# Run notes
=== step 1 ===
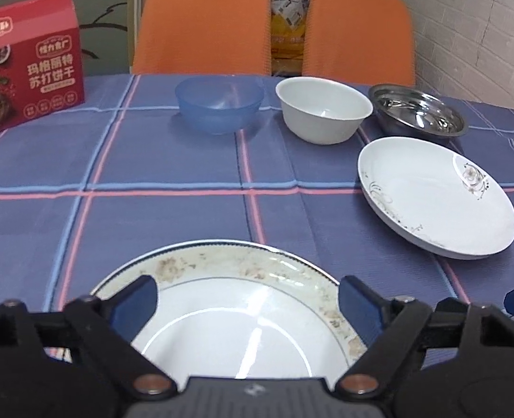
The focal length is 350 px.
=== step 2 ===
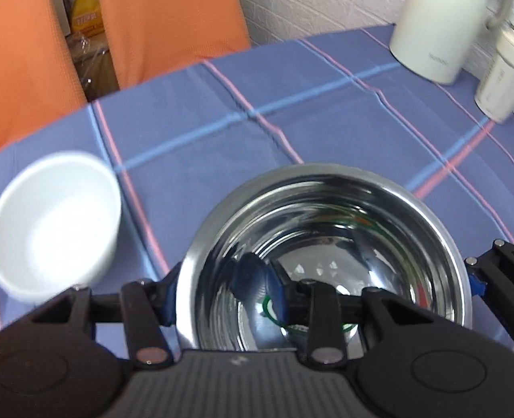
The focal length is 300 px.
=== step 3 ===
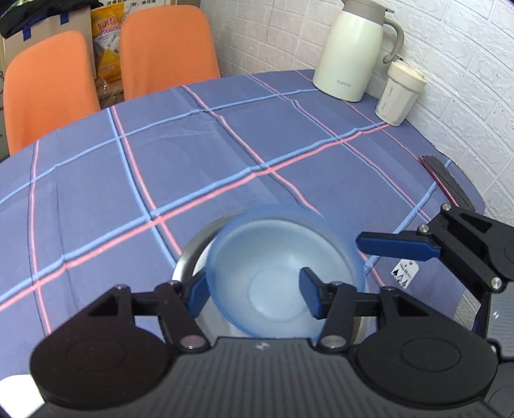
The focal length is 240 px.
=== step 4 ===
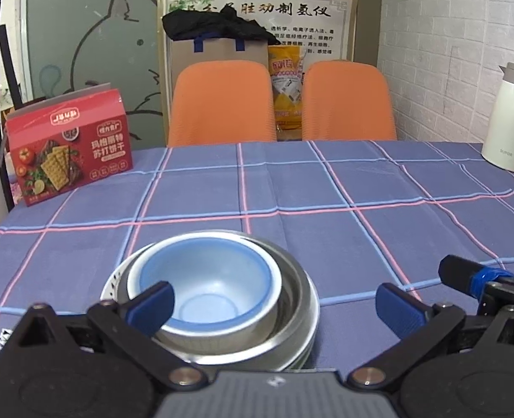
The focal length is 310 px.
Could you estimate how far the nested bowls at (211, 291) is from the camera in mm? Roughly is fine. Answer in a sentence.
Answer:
It's about 268 millimetres away.
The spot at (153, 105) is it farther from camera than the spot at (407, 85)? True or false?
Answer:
true
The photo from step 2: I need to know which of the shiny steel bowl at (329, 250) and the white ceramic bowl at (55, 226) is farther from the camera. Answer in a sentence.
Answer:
My answer is the white ceramic bowl.
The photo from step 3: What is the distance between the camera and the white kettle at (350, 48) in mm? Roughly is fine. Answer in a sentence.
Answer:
Its depth is about 389 millimetres.
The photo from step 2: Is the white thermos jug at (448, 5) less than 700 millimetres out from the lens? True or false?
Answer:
true
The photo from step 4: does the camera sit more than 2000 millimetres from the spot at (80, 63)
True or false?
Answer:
false
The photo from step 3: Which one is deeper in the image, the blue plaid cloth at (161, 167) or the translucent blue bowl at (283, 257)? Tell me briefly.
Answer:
The blue plaid cloth, by depth.
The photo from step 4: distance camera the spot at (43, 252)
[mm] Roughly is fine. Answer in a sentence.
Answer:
I'd estimate 342 millimetres.
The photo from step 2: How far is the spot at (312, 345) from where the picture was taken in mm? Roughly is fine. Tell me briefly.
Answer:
Somewhere near 66 millimetres.
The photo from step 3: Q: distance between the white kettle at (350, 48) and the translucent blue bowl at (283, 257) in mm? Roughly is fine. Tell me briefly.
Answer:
roughly 475 millimetres
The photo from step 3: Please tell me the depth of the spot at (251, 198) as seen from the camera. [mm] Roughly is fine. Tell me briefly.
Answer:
Roughly 258 millimetres from the viewpoint.
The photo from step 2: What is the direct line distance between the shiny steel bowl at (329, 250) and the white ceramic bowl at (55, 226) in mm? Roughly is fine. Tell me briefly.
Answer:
Close to 209 millimetres.
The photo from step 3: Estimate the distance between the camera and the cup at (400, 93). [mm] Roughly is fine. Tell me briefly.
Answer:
Estimated at 395 millimetres.
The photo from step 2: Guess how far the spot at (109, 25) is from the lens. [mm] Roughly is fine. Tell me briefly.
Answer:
Close to 537 millimetres.
